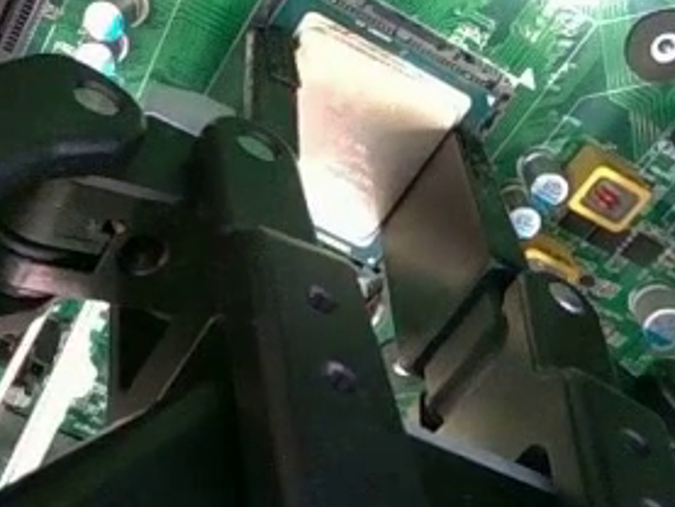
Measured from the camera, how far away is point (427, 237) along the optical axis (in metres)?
0.146

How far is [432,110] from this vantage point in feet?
0.500

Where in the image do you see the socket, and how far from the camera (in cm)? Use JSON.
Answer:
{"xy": [349, 1], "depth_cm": 14.5}

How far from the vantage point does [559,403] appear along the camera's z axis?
0.337ft

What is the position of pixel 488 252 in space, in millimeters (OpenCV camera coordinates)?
(20, 0, 128)

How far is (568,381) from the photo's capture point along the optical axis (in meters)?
0.105

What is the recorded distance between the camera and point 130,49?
0.498 feet

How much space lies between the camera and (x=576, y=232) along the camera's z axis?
6.76 inches

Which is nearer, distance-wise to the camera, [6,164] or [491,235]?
[6,164]

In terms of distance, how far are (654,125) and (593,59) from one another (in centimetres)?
1.6

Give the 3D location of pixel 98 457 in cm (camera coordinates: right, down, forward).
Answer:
(-1.8, 1.5, 7.2)

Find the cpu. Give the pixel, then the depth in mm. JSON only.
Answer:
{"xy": [361, 174], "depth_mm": 158}

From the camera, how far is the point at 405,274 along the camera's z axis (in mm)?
148

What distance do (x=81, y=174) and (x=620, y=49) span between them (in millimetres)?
93

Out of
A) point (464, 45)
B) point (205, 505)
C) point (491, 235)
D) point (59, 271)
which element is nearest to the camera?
point (205, 505)

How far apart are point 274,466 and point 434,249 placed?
0.075 metres

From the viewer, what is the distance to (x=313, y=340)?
0.086 m

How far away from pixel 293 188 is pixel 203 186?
0.010m

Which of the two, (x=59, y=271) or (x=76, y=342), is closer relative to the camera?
(x=59, y=271)
